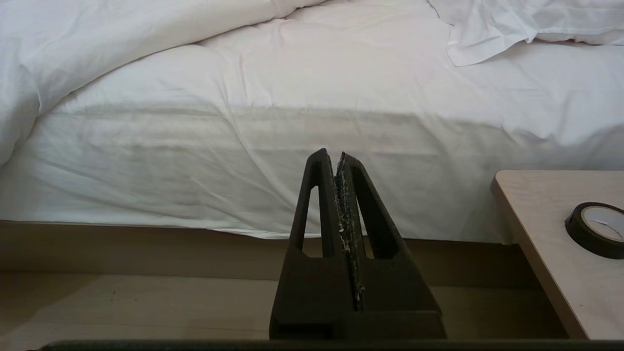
I'd like the distance from the camera to the beige nightstand near x=545, y=229. [mm] A rough figure will do. Digits only. 303
How far is the beige nightstand near x=545, y=229 from point x=296, y=32, in mm? A rough figure will do. Digits only. 460
Is point x=296, y=32 more in the foreground than point x=246, y=180? no
I want to know how far point x=32, y=97 is from the camera. [mm] A rough figure will do. Digits only. 406
For the log: distance between point x=32, y=97 and point x=582, y=285, in mm? A rough figure will do. Digits only. 636
What distance separates point x=526, y=157 from the camera, in mm? A rough figure will do. Digits only. 386
For this image, determine the depth of point x=582, y=285. [mm] A rough figure will do. Digits only. 255
